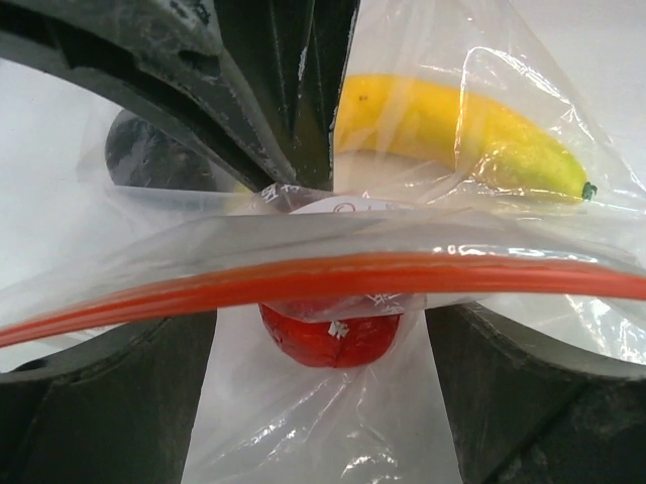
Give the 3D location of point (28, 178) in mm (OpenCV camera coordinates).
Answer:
(-239, -51, 312)

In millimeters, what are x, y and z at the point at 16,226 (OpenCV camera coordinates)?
(-229, -12, 288)

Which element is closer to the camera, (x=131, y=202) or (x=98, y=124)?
(x=131, y=202)

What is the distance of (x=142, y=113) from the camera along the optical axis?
10.5 centimetres

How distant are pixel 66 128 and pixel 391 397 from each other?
343 mm

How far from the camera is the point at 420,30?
0.782 ft

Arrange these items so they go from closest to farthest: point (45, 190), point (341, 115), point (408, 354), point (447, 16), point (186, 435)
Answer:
point (186, 435) < point (408, 354) < point (341, 115) < point (447, 16) < point (45, 190)

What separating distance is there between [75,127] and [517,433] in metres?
0.376

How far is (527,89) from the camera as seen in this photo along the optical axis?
193mm

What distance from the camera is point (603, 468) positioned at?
6.0 centimetres

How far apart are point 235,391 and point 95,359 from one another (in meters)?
0.102

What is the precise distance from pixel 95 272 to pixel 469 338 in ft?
0.713

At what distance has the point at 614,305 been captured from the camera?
0.458 ft

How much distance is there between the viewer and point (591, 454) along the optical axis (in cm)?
6.1

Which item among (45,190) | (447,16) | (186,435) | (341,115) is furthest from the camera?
(45,190)

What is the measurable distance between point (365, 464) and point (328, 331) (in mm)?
57

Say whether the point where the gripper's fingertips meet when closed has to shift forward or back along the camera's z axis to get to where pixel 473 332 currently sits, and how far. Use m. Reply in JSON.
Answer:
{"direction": "back", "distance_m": 0.048}

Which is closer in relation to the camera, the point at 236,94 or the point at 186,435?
the point at 236,94

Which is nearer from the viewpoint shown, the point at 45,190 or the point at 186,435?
the point at 186,435

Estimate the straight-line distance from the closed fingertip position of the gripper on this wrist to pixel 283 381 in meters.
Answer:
0.046

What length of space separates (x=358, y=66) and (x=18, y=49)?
194 mm

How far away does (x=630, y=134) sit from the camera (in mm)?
165

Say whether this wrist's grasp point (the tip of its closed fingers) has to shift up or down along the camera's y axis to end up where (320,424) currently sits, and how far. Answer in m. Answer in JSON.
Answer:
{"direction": "down", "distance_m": 0.052}

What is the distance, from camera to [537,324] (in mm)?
146

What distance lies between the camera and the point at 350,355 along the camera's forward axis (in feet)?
0.418

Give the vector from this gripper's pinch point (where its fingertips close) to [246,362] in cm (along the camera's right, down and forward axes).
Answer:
(-3.3, 3.5, 2.6)

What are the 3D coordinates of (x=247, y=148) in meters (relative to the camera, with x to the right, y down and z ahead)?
(-0.022, -0.026, 0.108)
